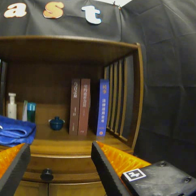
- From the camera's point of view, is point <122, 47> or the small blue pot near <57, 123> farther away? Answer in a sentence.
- Of the small blue pot near <57, 123> and point <122, 47>, the more remote from the camera is the small blue pot near <57, 123>.
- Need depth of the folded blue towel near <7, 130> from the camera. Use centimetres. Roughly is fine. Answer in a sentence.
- The folded blue towel near <7, 130> sits 34 centimetres from the camera.
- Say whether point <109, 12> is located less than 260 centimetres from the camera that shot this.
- Yes.
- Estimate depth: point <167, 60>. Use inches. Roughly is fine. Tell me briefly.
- Point <167, 60> sits 34 inches from the camera.
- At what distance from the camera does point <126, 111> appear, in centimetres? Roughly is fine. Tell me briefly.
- The depth of point <126, 111> is 102 centimetres.
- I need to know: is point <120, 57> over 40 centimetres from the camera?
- Yes.
